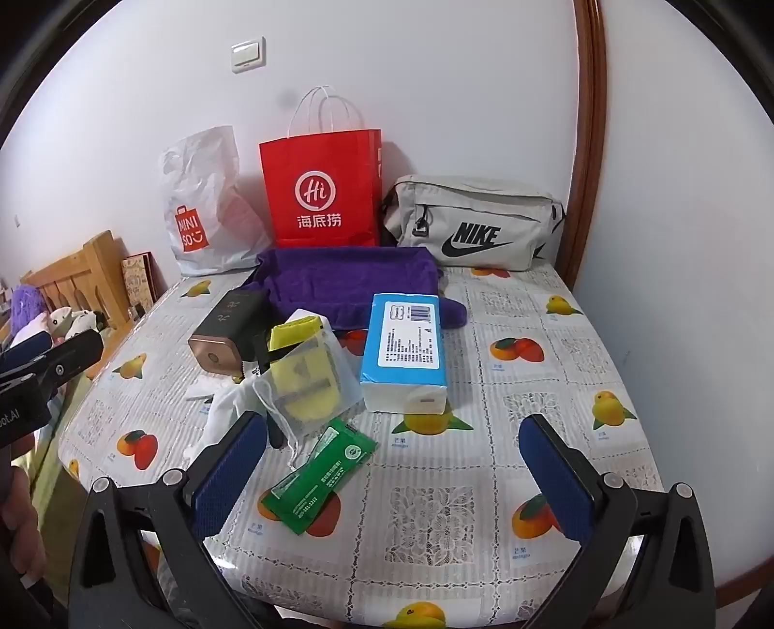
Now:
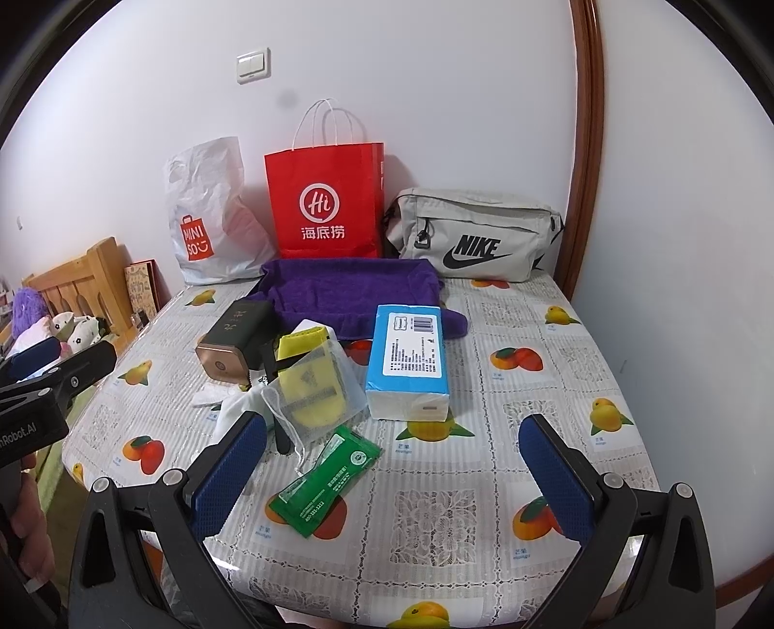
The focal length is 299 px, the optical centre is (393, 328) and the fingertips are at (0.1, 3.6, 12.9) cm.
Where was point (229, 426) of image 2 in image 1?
[224, 421]
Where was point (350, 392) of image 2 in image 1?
[345, 384]
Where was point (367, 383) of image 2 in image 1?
[362, 374]
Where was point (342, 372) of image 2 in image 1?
[337, 363]
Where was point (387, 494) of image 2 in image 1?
[382, 490]
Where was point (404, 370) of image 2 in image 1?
[400, 361]
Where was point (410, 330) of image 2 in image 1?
[407, 320]
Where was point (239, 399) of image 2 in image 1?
[231, 391]
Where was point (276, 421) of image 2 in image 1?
[269, 414]
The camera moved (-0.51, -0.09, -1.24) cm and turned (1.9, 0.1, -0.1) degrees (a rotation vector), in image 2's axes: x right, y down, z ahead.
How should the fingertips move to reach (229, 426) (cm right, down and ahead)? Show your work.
Same point in image 1: (224, 421)
Lens distortion: too large to triangulate
Depth ≈ 26.7 cm
Right of the camera ≈ -17.2 cm
Down from the camera ≈ 10.2 cm
From the fingertips = (right, down, depth) - fingertips = (-17.2, 10.2, 26.7) - (0.1, 3.6, 12.9) = (-17.3, 6.6, 13.8) cm
Would the fingertips close on that exact spot? no
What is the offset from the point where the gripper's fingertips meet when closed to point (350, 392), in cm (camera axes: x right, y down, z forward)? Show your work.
Same point in image 1: (345, 384)
Lens distortion: small
Without the rotation = (345, 384) rotated by (-1.9, -0.1, 0.1) degrees = (344, 394)
Shift in x = 344 - 350 = -6 px, too small to triangulate
Depth ≈ 34.3 cm
Right of the camera ≈ -5.0 cm
Down from the camera ≈ 7.5 cm
From the fingertips = (right, down, depth) - fingertips = (-5.0, 7.5, 34.3) - (0.1, 3.6, 12.9) = (-5.1, 3.9, 21.4) cm
Would the fingertips close on that exact spot? no
